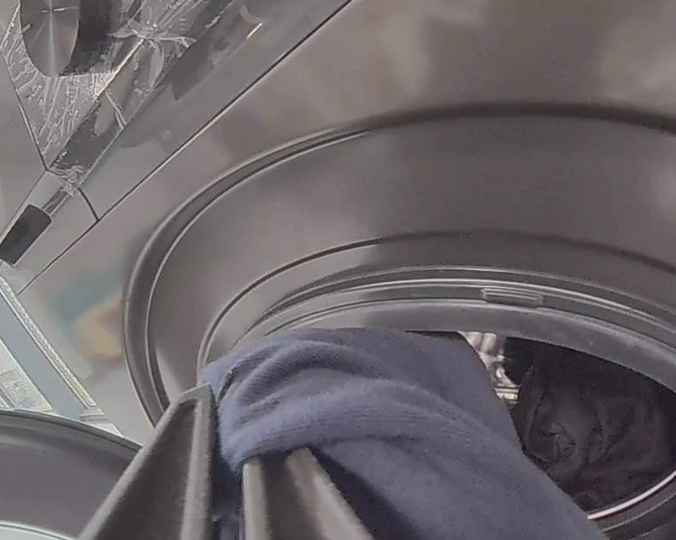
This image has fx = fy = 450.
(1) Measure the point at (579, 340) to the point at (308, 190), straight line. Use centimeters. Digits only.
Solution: 11.6
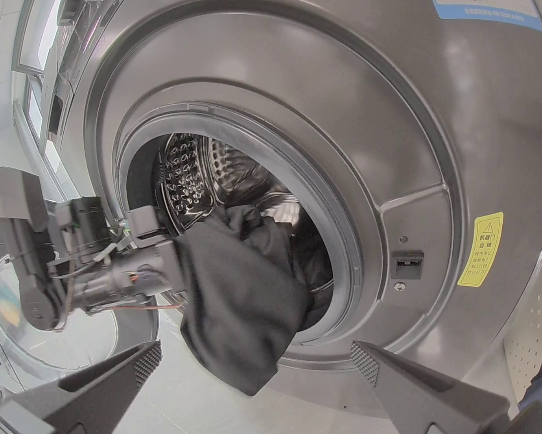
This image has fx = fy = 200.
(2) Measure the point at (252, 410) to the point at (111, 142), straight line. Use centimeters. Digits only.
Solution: 64.8
